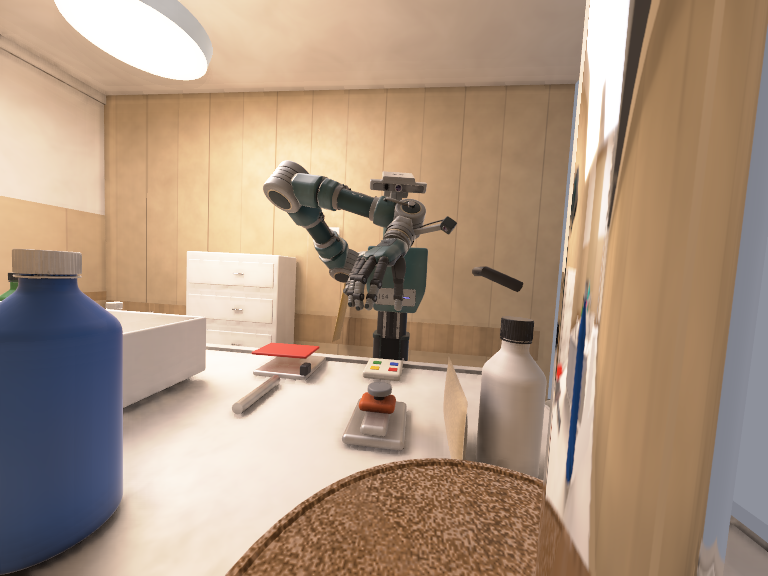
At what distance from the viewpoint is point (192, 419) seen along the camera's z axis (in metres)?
0.478

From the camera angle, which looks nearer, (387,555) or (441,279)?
(387,555)

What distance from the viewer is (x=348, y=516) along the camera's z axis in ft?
0.536

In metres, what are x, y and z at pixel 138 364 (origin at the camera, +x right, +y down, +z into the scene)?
(-0.439, 0.137, 0.485)

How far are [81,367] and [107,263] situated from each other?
3187 millimetres

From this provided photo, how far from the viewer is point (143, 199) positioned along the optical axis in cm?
241.1

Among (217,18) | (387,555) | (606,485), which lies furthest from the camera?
(217,18)

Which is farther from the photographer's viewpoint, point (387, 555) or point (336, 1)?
point (336, 1)

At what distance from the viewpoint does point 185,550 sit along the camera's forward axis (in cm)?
26.0

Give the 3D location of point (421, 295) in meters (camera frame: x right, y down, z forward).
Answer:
(0.123, 0.025, 0.888)

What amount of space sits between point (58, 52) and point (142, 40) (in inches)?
70.86

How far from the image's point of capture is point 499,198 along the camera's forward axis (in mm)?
2064

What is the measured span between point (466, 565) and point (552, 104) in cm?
265.6

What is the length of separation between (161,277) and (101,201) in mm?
870

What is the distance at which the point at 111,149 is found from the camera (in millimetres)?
2422

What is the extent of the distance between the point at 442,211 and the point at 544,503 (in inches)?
86.34

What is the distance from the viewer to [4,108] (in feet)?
6.037

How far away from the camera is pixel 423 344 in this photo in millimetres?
2180

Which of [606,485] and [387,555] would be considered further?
[387,555]

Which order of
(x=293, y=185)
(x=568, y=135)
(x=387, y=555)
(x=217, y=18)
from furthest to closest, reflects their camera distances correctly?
(x=568, y=135)
(x=217, y=18)
(x=293, y=185)
(x=387, y=555)

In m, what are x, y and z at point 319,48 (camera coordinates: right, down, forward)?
(-0.421, -1.562, 1.769)

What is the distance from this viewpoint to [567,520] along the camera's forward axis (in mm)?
57

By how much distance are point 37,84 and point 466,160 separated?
3.216 metres
